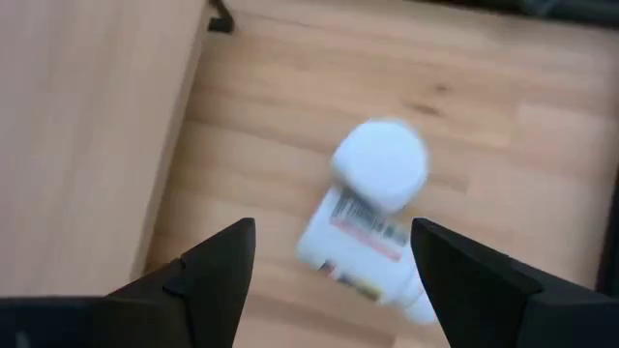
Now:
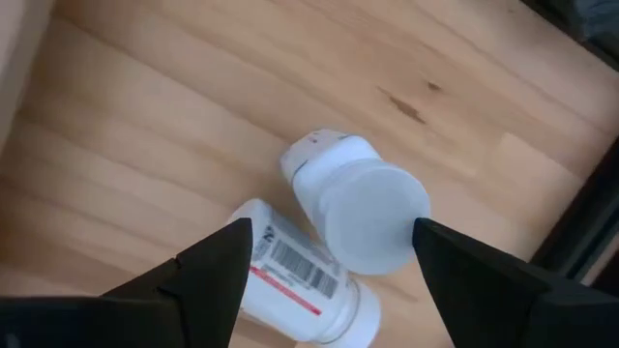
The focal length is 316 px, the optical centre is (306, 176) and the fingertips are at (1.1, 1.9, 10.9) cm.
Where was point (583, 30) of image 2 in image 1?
[538, 11]
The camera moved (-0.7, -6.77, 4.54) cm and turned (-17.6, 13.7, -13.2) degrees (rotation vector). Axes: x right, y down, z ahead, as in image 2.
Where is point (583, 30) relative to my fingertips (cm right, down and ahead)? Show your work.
Match in image 1: (538, 11)
Lens distortion: small
With the camera's turn undone = (538, 11) rotated by (17.6, -13.7, 13.2) degrees = (510, -40)
Shift in x = 510 − 583 = -73 px
Pixels from centre = 510 − 306 = 204 px
Depth = (focal length × move right − pixels from centre × move ahead) ÷ shift = (316 × (-0.7) − 204 × 4.54) ÷ (-73) = (-221.2 − 926.16) ÷ (-73) = -1147.36 ÷ (-73) = 15.7 cm
Right of the camera ≈ 13.9 cm
Down from the camera ≈ -7.4 cm
From the fingertips = (right, down, depth) − fingertips = (13.9, -7.4, 15.7) − (1.1, 1.9, 10.9) = (12.8, -9.3, 4.8) cm
Between the fingers? no
